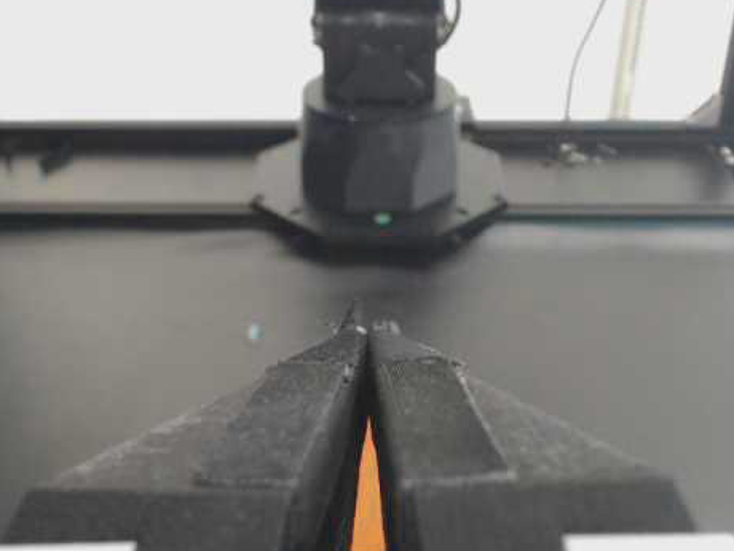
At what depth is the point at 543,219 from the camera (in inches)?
27.83

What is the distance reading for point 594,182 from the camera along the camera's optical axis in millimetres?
769

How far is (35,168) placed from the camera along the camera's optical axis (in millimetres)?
792

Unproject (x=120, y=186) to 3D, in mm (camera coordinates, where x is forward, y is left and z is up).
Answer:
(764, 184, 67)

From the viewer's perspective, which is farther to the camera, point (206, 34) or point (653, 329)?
point (206, 34)

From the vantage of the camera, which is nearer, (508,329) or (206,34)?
(508,329)

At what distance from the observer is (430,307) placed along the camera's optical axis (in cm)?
60.5

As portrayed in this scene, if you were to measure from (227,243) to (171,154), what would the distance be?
0.173 metres

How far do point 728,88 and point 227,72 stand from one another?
560mm

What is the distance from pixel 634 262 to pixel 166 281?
299 mm

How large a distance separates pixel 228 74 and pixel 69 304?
1.959 feet

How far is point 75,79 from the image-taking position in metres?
1.155

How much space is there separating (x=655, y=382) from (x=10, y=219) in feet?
1.459

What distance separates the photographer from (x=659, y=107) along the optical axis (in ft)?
3.863

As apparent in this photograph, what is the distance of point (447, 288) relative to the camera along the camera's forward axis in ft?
2.050

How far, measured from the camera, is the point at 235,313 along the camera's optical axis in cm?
59.9

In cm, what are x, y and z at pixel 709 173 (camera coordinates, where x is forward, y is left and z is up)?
(78.4, -26.5, 7.9)

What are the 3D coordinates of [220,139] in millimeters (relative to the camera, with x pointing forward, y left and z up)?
(834, 119, 110)

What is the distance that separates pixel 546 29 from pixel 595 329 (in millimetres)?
601

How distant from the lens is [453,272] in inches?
25.34

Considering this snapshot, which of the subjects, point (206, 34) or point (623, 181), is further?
point (206, 34)
